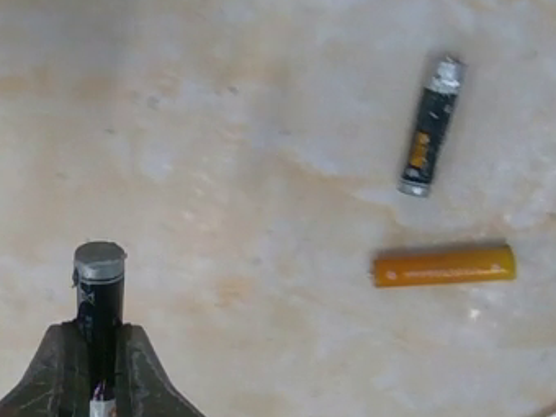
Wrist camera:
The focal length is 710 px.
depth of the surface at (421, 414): 266mm
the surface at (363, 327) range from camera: 260mm
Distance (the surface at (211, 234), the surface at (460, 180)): 84mm
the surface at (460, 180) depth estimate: 244mm
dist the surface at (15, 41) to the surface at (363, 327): 161mm
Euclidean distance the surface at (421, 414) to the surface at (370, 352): 29mm
